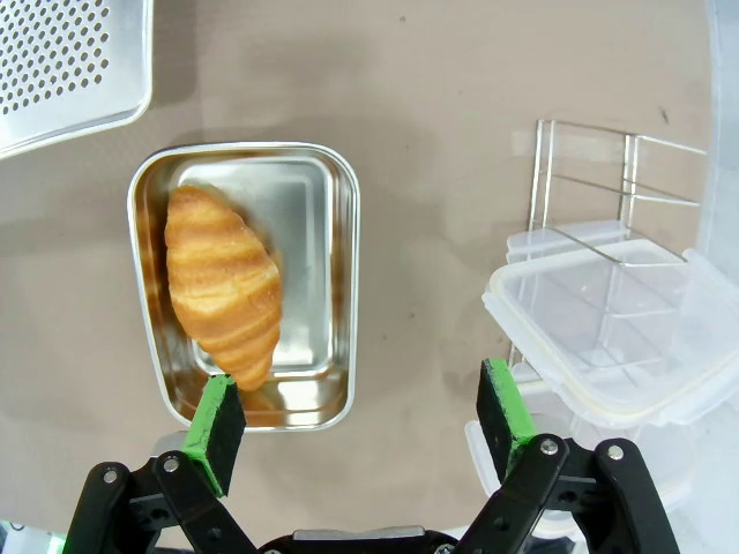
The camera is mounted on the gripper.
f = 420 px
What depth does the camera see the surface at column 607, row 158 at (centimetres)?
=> About 29.7 centimetres.
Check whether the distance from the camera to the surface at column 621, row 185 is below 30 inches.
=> yes
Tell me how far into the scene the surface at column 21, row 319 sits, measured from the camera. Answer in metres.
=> Depth: 0.259 metres.
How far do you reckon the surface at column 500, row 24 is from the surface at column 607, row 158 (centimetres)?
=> 13.8 centimetres
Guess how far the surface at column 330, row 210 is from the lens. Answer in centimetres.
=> Roughly 27.6 centimetres.
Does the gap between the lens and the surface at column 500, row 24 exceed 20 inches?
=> no
